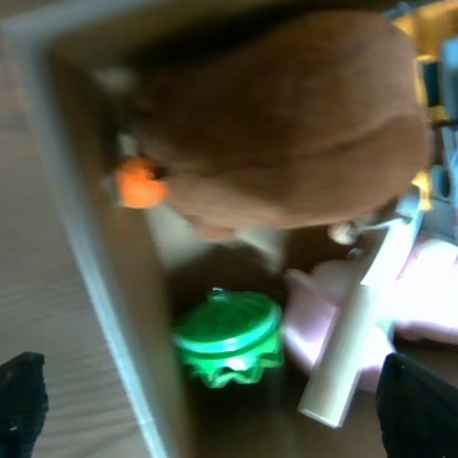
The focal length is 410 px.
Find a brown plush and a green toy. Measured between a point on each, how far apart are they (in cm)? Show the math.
Brown plush: pixel (283, 129), depth ~ 13.2 cm
Green toy: pixel (229, 342), depth ~ 19.4 cm
Gap across the image ~ 8.6 cm
Depth gap = 19.4 - 13.2 = 6.2 cm
Straight-line distance = sqrt(gap across the image**2 + depth gap**2) = sqrt(8.6**2 + 6.2**2) = 10.6 cm
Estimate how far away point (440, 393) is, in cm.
7.2
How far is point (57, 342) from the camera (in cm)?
24.0
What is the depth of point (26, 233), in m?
0.225
